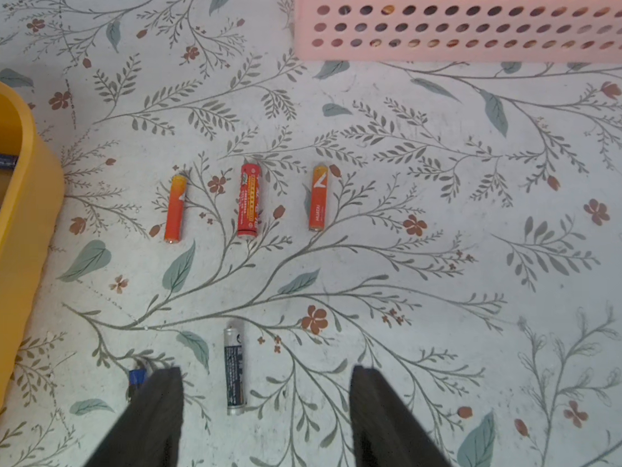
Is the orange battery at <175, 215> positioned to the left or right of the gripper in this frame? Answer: left
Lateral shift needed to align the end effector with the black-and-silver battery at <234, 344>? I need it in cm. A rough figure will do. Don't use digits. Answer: two centimetres left
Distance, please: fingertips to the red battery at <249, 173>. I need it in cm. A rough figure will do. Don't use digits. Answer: seventeen centimetres
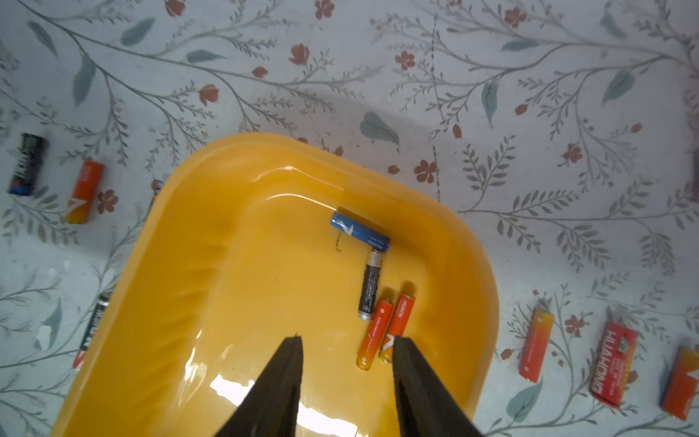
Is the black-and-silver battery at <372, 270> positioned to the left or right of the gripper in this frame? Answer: right
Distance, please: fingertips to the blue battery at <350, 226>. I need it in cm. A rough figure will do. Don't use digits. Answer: eight centimetres
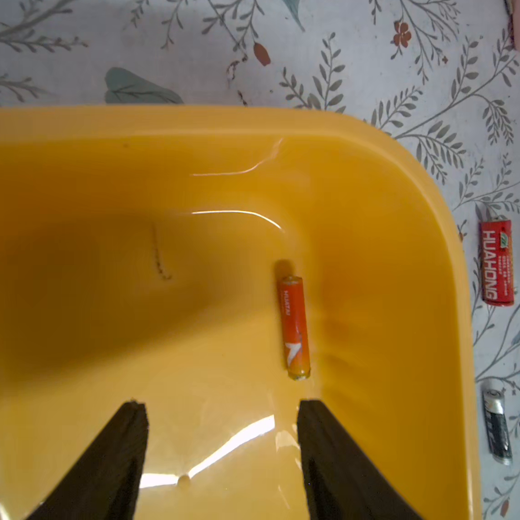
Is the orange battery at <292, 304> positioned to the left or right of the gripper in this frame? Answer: right
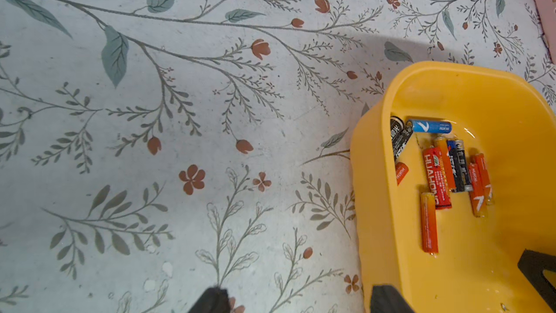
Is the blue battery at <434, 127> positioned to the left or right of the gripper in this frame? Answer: right
